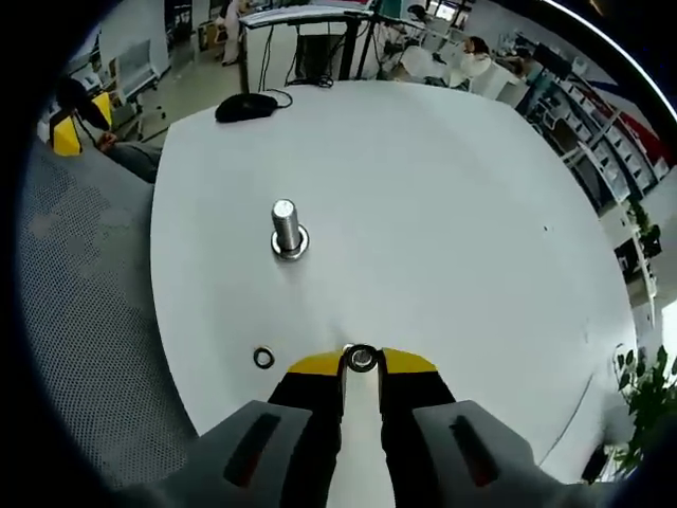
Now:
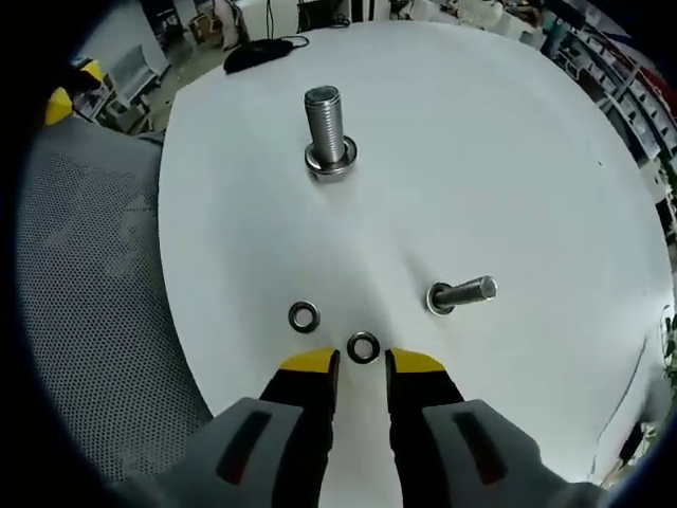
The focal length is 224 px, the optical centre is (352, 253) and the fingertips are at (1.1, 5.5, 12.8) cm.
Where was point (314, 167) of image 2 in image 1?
[276, 251]
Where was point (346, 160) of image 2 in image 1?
[300, 249]
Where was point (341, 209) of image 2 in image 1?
[296, 286]
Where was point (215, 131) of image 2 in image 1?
[201, 188]
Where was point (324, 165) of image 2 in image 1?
[284, 251]
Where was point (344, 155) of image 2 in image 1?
[300, 244]
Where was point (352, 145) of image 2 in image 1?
[306, 236]
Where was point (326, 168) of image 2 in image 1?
[285, 253]
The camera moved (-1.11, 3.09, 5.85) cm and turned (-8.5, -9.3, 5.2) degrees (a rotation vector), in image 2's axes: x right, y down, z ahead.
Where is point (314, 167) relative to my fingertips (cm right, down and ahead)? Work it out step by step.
Same point in image 1: (276, 251)
Lens distortion: too large to triangulate
Estimated depth ≈ 14.2 cm
Right of the camera ≈ -2.6 cm
Down from the camera ≈ -5.8 cm
From the fingertips = (right, down, depth) - fingertips = (-2.6, -5.8, 14.2) - (1.1, 5.5, 12.8) = (-3.7, -11.3, 1.4) cm
Between the fingers? no
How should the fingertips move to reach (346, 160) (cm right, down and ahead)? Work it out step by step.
Same point in image 1: (300, 249)
Lens distortion: too large to triangulate
Estimated depth ≈ 13.9 cm
Right of the camera ≈ -0.4 cm
Down from the camera ≈ -6.1 cm
From the fingertips = (right, down, depth) - fingertips = (-0.4, -6.1, 13.9) - (1.1, 5.5, 12.8) = (-1.5, -11.6, 1.1) cm
Between the fingers? no
